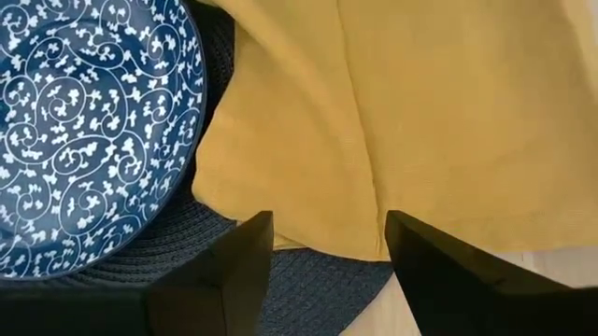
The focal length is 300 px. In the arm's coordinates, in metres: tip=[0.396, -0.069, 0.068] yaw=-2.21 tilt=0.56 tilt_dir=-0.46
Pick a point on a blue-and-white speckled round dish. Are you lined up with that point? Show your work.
Blue-and-white speckled round dish: at (84, 131)
Where the gripper would land: (331, 221)
Error right in the image ≈ -0.158 m
Error up in the image ≈ 0.057 m
Image right, in the arm's axes = (cos(yaw), sin(yaw)) = (cos(-2.21), sin(-2.21)) = (-0.597, -0.803)
Image up, in the arm's axes = (-sin(yaw), cos(yaw)) = (0.803, -0.597)
Move = error right × image right + error up × image up = -0.158 × (-0.597, -0.803) + 0.057 × (0.803, -0.597) = (0.140, 0.093) m
New position = tip + move = (0.396, -0.069) + (0.140, 0.093) = (0.536, 0.024) m
Distance to move = √(0.140² + 0.093²) = 0.168 m
Lined up (within 0.02 m)? 0.168 ≥ 0.02, so no
